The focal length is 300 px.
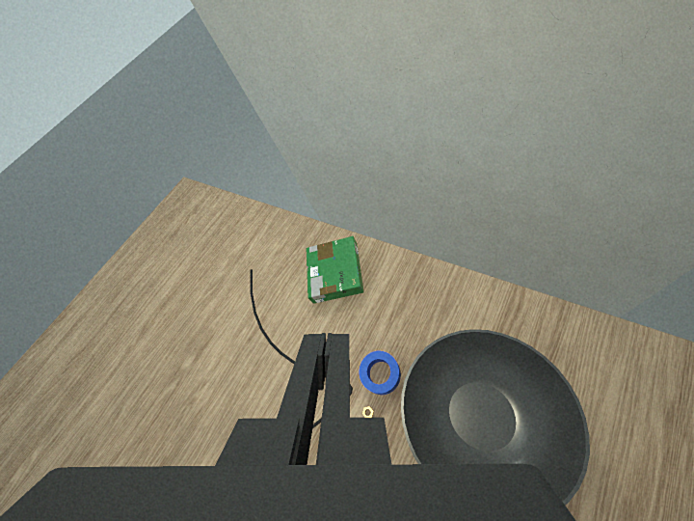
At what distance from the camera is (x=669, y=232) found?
0.582 meters

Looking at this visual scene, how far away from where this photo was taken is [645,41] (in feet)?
1.250

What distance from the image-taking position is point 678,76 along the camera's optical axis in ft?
1.289

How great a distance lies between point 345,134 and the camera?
813mm

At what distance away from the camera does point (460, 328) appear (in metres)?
0.411

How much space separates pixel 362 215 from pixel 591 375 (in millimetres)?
895

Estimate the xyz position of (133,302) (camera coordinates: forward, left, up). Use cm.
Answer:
(61.7, 44.4, -8.7)

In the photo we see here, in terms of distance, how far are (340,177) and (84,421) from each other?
33.85 inches

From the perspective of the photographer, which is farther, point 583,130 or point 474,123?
point 474,123

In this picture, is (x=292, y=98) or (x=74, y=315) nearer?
(x=74, y=315)

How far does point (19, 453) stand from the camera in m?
0.514

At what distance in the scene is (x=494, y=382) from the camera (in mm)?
365

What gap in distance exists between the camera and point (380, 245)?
1.688 feet

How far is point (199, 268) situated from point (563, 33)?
0.719 m

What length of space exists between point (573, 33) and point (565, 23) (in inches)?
0.69

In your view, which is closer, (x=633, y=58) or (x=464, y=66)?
(x=633, y=58)

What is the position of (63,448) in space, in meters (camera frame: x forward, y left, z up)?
(0.496, 0.474, -0.313)
